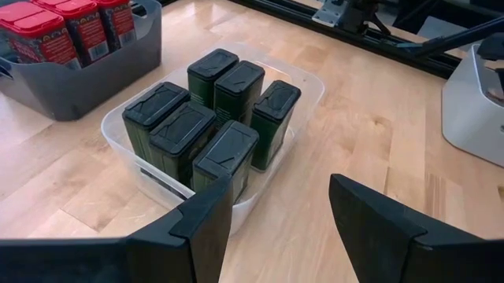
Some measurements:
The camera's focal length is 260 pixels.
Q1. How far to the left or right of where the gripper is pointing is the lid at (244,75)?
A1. 0.020 m to the left.

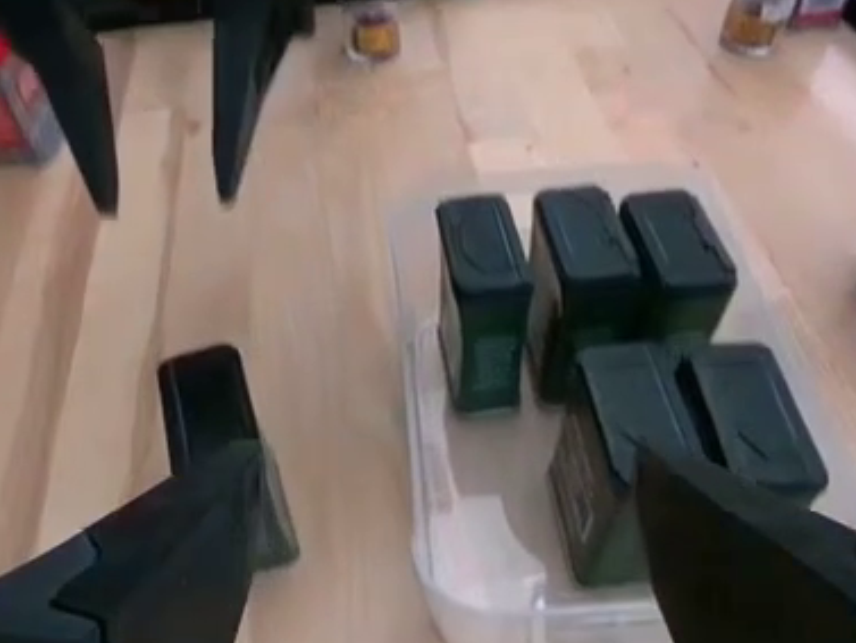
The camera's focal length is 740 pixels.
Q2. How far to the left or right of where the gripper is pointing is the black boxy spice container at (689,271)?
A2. 0.107 m to the right.

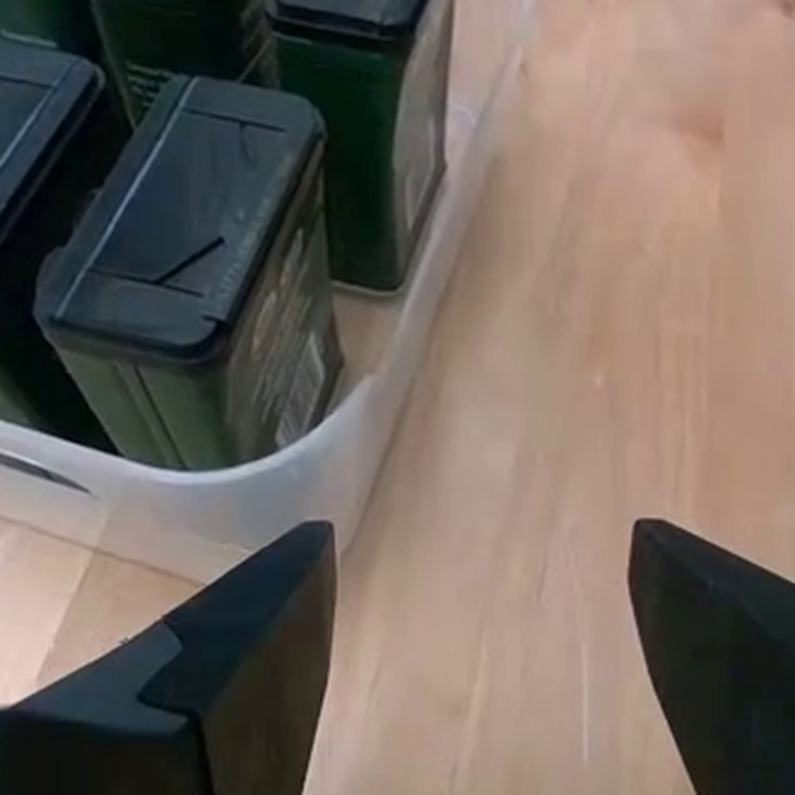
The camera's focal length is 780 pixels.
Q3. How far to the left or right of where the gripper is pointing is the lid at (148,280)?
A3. 0.048 m to the left.

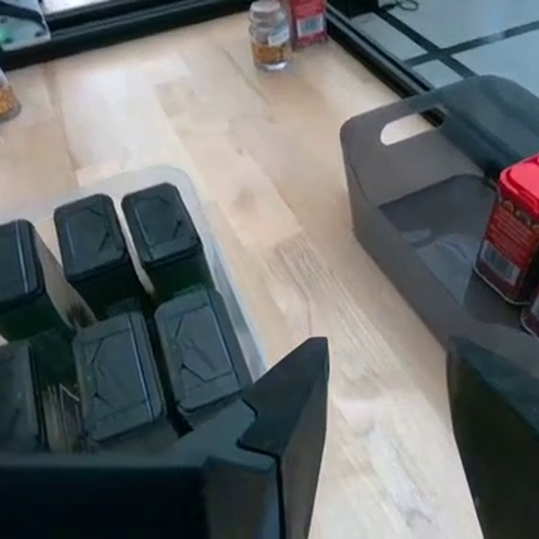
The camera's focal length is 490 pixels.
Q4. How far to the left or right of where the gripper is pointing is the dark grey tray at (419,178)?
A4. 0.053 m to the right.

